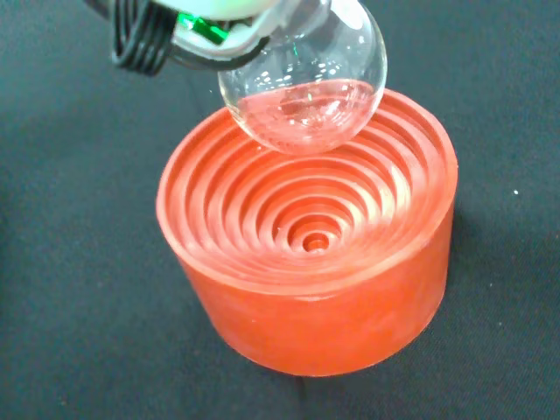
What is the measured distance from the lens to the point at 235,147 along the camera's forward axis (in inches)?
7.65

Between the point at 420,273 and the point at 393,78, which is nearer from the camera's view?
the point at 420,273

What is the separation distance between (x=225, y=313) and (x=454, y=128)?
0.472 ft

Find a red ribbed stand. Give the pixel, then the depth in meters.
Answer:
(305, 262), 0.172 meters

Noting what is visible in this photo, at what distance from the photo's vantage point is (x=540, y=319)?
179 millimetres

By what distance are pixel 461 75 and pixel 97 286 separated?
199mm

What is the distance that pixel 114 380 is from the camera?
19.1 centimetres

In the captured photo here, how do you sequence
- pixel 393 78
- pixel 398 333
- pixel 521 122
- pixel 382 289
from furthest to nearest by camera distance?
1. pixel 393 78
2. pixel 521 122
3. pixel 398 333
4. pixel 382 289

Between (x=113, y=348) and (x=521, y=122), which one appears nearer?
(x=113, y=348)

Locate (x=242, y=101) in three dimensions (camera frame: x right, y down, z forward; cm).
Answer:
(-1.2, -3.3, 16.2)

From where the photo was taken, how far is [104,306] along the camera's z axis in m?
0.214

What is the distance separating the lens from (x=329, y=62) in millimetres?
155

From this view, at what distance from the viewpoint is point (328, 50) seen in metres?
0.154

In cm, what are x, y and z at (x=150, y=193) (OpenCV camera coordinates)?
(-6.2, -0.8, 25.3)

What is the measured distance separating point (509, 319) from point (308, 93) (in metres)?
0.101

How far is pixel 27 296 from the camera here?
0.734ft

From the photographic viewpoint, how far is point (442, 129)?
172 millimetres

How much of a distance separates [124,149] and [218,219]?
118 millimetres

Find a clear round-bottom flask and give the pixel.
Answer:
[307,90]
